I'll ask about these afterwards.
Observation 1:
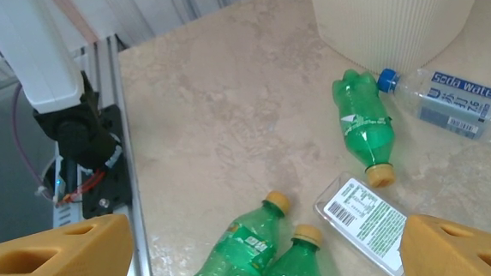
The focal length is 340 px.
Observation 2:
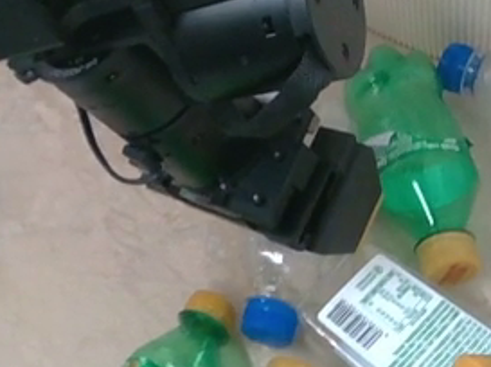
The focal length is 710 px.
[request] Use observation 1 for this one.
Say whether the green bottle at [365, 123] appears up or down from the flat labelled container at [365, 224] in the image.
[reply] up
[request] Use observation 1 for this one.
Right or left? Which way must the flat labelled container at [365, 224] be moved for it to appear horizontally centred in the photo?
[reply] left
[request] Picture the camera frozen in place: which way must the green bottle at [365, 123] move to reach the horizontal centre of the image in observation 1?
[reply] left
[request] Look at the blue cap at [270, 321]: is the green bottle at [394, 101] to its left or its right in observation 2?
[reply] right
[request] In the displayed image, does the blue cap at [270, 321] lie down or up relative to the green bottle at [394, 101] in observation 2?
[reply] down
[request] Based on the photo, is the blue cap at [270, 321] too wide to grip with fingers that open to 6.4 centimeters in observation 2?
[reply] Nope
